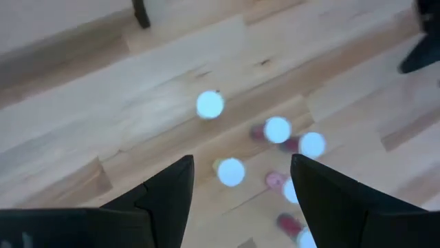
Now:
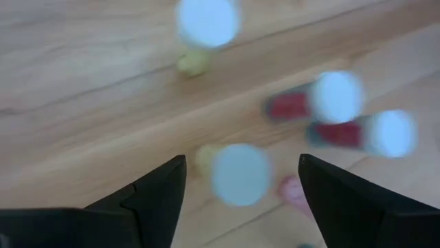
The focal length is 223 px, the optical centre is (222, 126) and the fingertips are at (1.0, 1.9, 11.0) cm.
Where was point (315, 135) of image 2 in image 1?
[282, 146]
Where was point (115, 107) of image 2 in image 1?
[168, 142]
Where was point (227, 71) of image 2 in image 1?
[227, 115]
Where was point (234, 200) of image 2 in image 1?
[235, 189]
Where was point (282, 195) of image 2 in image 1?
[267, 183]
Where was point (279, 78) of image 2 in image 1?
[258, 114]
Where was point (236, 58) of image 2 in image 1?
[231, 107]
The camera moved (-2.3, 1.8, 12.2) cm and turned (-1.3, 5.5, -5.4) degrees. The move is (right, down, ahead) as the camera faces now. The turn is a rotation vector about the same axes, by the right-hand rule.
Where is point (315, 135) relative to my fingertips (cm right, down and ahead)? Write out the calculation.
In image 1: (282, 146)
Lens distortion: small
Without the rotation = (282, 146) rotated by (1.3, -5.5, 5.4) degrees = (258, 145)
Parallax in x = 258 - 315 = -57 px
Pixels from centre = 258 - 222 = 36 px
Depth = (focal length * move right - pixels from centre * move ahead) / parallax = (223 * (-2.3) - 36 * 12.2) / (-57) = (-512.9 - 439.2) / (-57) = -952.1 / (-57) = 16.7 cm
Right of the camera = (x - centre x) * depth / focal length = (315 - 222) * 16.7 / 223 = 7.0 cm
Down from the camera = (y - centre y) * depth / focal length = (135 - 126) * 16.7 / 223 = 0.7 cm
Offset = (right, down, depth) - fingertips = (7.0, 0.7, 16.7) - (1.0, 1.9, 11.0) = (6.0, -1.2, 5.7) cm
Between the fingers? no
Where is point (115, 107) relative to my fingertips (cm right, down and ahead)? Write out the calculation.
In image 1: (168, 142)
Lens distortion: small, but the shift is too small to rely on once the turn is undone
Estimated depth ≈ 13.9 cm
Right of the camera = (x - centre x) * depth / focal length = (115 - 222) * 13.9 / 223 = -6.7 cm
Down from the camera = (y - centre y) * depth / focal length = (107 - 126) * 13.9 / 223 = -1.2 cm
Offset = (right, down, depth) - fingertips = (-6.7, -1.2, 13.9) - (1.0, 1.9, 11.0) = (-7.7, -3.1, 2.9) cm
Between the fingers? no
